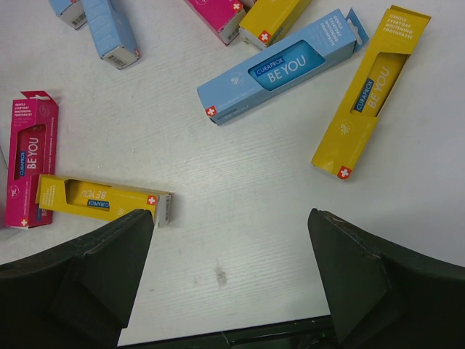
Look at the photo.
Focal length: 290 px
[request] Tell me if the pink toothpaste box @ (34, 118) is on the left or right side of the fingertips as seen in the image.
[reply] Left
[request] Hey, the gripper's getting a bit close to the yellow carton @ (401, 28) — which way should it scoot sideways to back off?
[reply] Left
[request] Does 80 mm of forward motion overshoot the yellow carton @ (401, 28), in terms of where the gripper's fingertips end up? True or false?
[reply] False
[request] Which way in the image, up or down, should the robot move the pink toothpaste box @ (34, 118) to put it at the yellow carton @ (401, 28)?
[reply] Up
